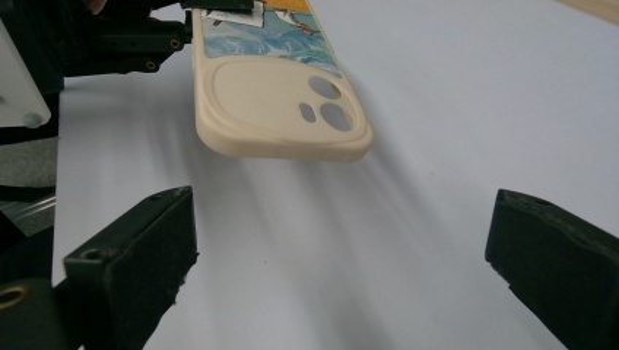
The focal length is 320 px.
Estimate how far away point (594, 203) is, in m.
0.190
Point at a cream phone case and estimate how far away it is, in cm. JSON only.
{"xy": [281, 111], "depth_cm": 13.3}
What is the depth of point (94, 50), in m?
0.183
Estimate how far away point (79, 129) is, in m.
0.314
